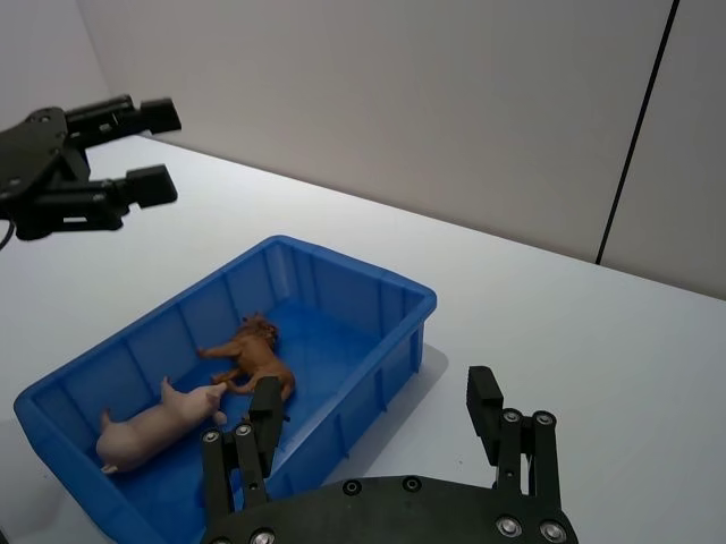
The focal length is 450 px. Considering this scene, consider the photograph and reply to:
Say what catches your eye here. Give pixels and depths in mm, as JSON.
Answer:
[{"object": "box", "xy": [376, 283], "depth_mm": 367}]

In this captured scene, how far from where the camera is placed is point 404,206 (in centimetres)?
60.2

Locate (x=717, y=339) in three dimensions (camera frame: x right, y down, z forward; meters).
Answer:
(0.305, 0.057, 0.378)

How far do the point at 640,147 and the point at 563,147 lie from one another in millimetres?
68

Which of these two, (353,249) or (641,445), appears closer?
(641,445)

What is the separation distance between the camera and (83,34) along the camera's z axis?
2.686ft

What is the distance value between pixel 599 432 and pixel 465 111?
34.4 centimetres

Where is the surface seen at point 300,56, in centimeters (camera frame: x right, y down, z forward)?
(-8.0, -28.5, 58.3)

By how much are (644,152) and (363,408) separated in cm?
34.2

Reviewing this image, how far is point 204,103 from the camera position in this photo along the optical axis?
74.2cm

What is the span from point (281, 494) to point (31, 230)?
0.191 meters

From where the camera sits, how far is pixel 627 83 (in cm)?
38.6

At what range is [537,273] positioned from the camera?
0.470m

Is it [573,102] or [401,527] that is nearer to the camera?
[401,527]

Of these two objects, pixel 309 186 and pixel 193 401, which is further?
pixel 309 186

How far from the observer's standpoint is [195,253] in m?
0.546

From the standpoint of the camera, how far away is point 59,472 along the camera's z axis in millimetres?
237

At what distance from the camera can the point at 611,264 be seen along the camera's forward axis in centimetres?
47.4
